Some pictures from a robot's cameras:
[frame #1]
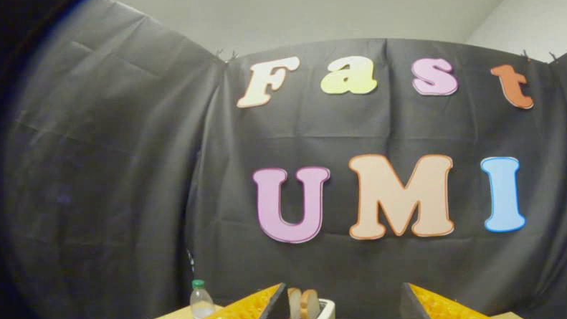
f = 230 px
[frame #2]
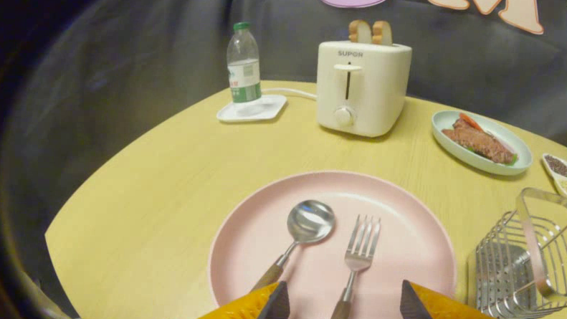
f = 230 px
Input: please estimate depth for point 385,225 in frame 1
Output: About 26.9 in.
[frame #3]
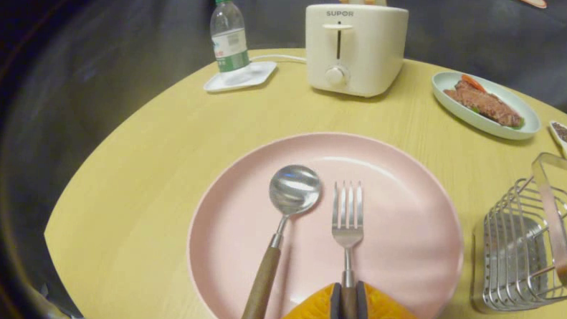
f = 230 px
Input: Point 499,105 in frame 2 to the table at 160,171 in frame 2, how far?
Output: Looks like 32.6 in.
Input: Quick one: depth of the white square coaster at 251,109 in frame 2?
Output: Its depth is about 19.3 in.
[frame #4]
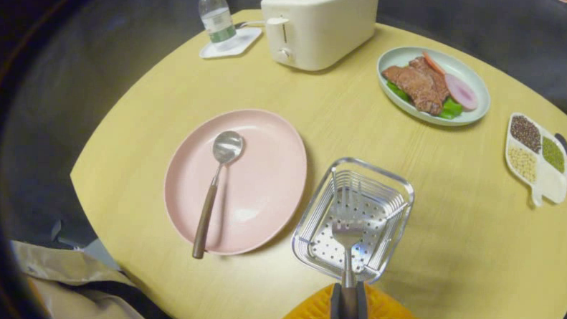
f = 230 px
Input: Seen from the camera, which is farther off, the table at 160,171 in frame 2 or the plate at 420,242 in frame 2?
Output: It would be the table.
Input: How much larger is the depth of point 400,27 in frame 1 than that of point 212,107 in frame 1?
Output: That's about 21.9 in.
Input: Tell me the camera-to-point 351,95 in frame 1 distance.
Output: About 37.1 in from the camera.
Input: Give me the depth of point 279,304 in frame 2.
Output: Looks like 4.4 in.
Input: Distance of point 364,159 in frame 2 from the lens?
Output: Looks like 12.5 in.
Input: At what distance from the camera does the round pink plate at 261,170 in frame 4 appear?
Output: About 12.2 in.
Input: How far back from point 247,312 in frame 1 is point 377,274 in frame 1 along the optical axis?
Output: By about 21.0 in.
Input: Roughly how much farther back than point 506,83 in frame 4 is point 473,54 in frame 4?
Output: Around 3.6 in deeper.
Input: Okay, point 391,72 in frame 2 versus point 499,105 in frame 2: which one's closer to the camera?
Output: Should be point 391,72 in frame 2.
